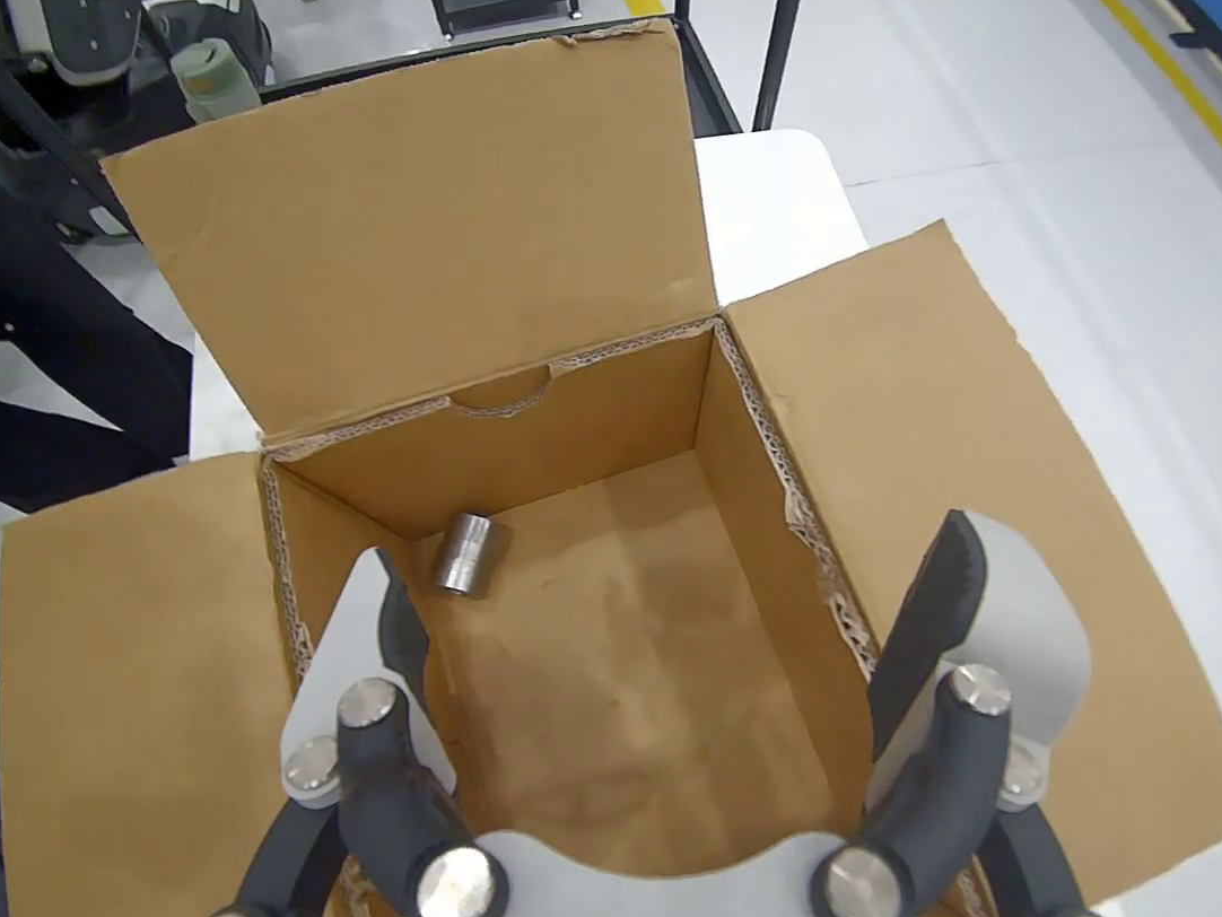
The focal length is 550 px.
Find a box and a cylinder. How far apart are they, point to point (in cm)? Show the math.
Box: pixel (406, 217), depth ≈ 21.7 cm
Cylinder: pixel (465, 557), depth ≈ 35.6 cm
Difference across the image ≈ 15.8 cm
Depth difference = 35.6 - 21.7 = 13.9 cm
Straight-line distance = sqrt(difference across the image^2 + depth difference^2) = sqrt(15.8^2 + 13.9^2) = 21.0 cm
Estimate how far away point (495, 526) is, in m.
0.371
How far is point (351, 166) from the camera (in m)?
0.204
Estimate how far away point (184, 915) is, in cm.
18.2
